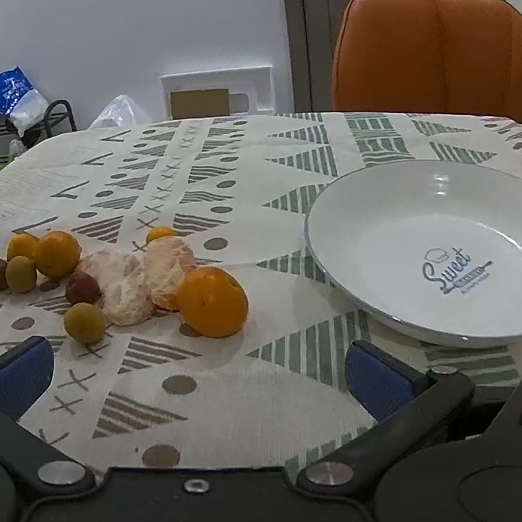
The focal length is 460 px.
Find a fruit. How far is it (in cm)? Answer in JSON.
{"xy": [212, 298], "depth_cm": 26.0}
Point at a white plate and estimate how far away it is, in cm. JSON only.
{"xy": [457, 254], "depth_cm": 28.8}
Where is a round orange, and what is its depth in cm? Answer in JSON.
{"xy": [22, 243], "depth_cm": 37.4}
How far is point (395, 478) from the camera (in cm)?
5.2
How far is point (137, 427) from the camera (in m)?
0.220
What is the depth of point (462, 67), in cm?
71.2
